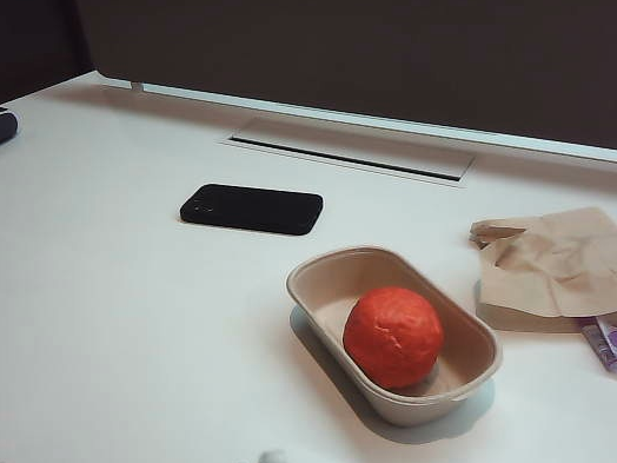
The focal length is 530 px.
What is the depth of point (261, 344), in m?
0.465
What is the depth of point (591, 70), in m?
0.664
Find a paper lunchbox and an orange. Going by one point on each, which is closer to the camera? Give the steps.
Paper lunchbox: pixel (316, 283), depth ~ 48.3 cm
Orange: pixel (392, 336), depth ~ 37.7 cm
Compare the depths: 37.7 < 48.3
Closer to the camera: orange
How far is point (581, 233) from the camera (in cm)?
56.9
